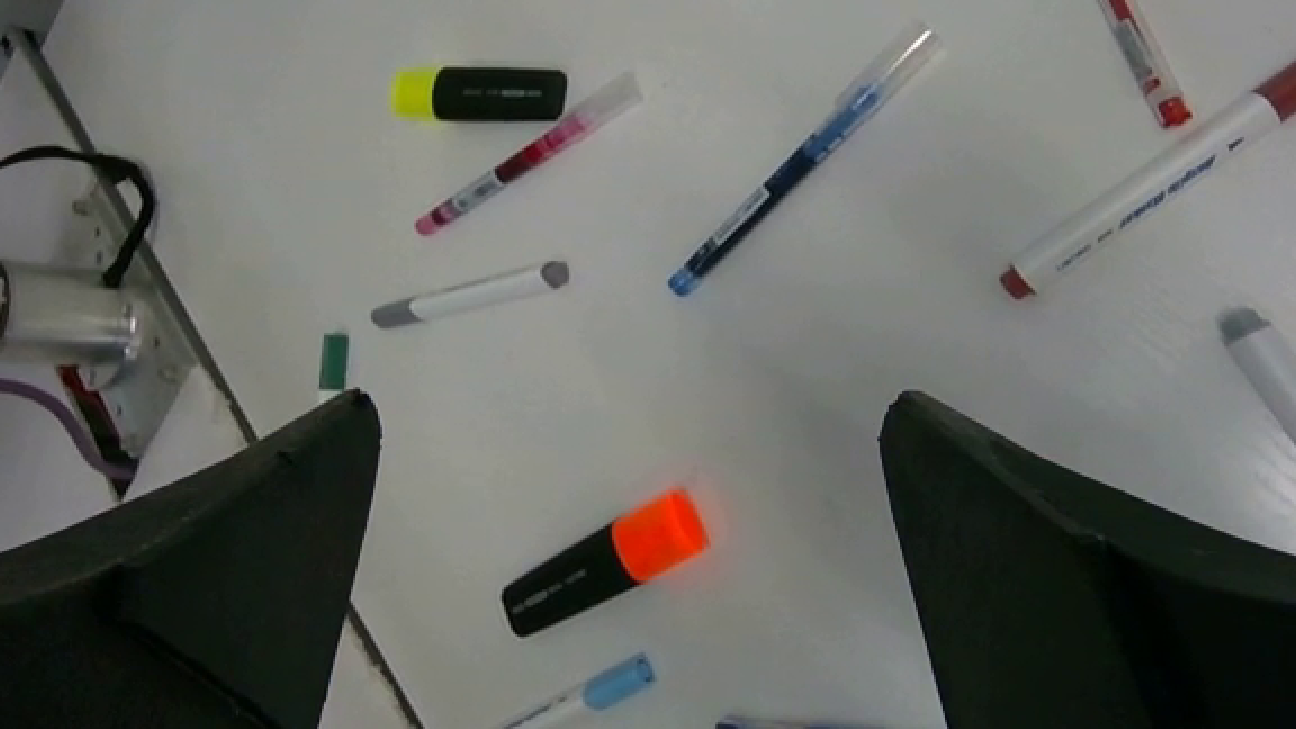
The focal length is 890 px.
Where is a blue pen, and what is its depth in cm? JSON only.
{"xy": [916, 46], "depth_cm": 32.4}
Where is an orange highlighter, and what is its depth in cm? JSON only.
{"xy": [646, 541], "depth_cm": 35.1}
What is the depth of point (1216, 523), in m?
0.26
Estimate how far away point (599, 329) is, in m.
0.39
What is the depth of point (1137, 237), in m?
0.28
